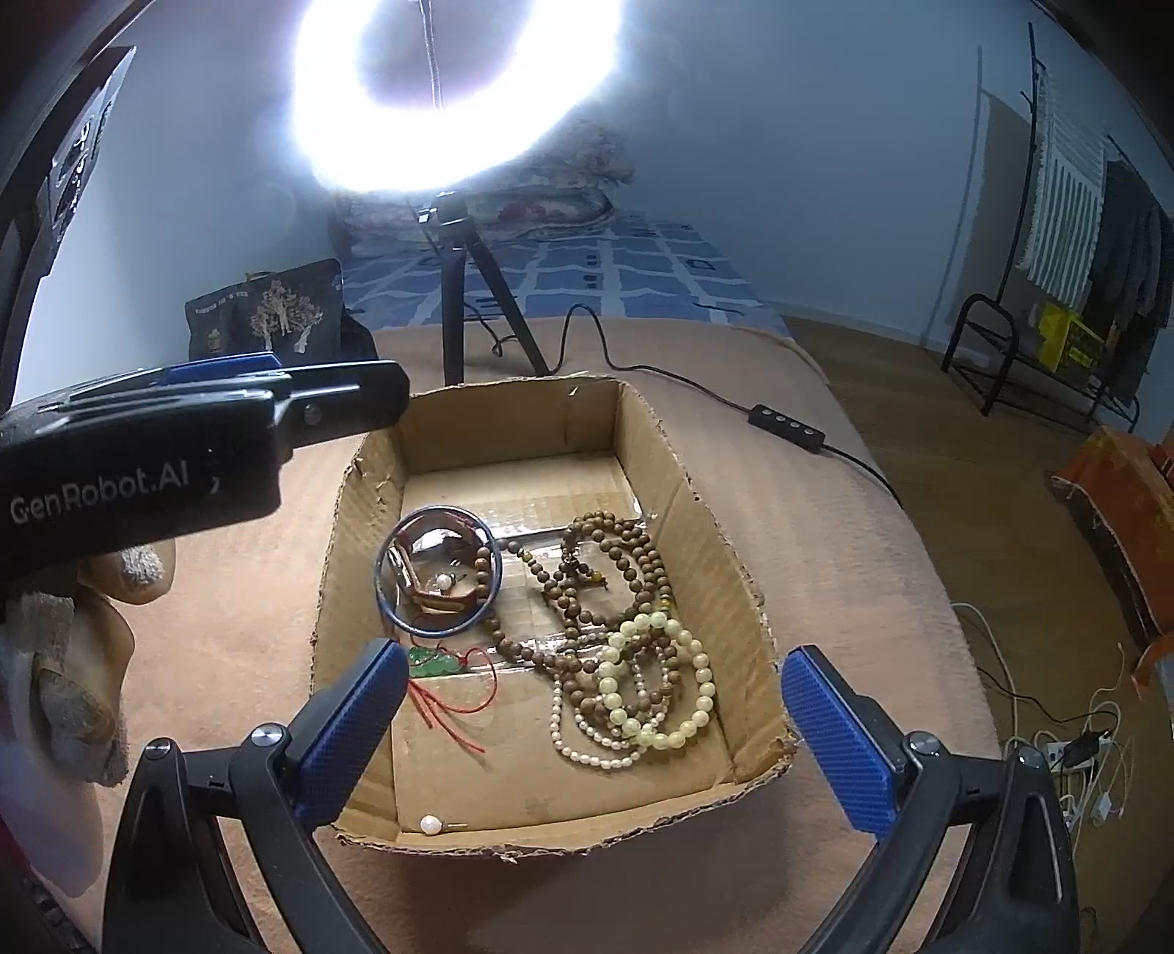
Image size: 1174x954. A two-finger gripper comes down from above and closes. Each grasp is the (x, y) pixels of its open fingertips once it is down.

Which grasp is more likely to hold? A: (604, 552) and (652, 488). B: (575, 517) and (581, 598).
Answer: B

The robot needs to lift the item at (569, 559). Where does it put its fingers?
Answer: [[514, 605], [598, 523]]

